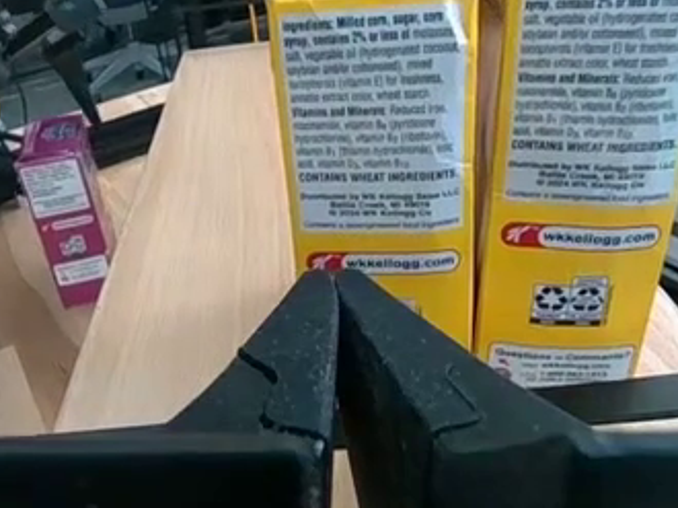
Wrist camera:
**Question:** teleop here, will the magenta box at (54, 161) fit between the pads at 3in open? Reply YES or NO.
**Answer:** YES.

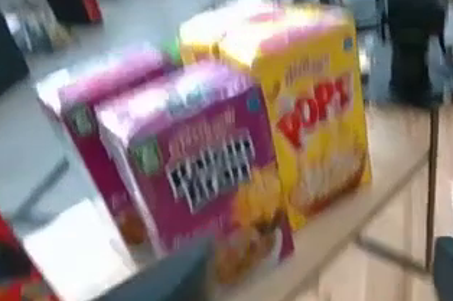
**Question:** teleop here, will the magenta Raisin Bran box at (186, 128) fit between the pads at 4in open? Reply YES or NO.
**Answer:** YES.

